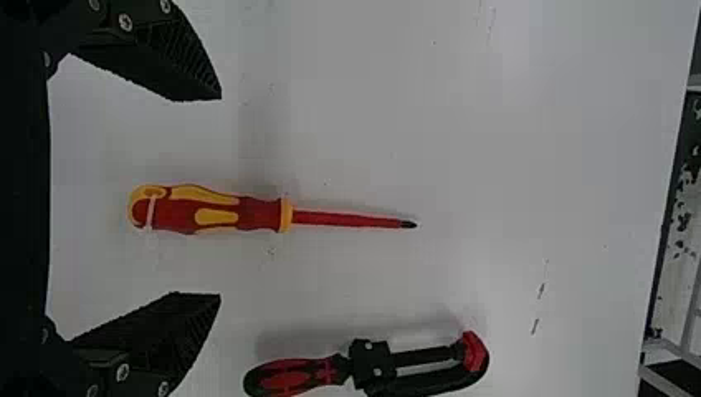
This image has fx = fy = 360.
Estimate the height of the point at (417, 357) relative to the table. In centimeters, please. around 2.6 cm
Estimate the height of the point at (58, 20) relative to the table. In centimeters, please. around 15.1 cm
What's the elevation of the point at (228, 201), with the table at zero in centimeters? around 2.0 cm
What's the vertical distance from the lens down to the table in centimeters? around 26.2 cm
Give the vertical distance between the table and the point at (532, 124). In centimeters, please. around 0.0 cm
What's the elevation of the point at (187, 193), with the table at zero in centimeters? around 2.3 cm
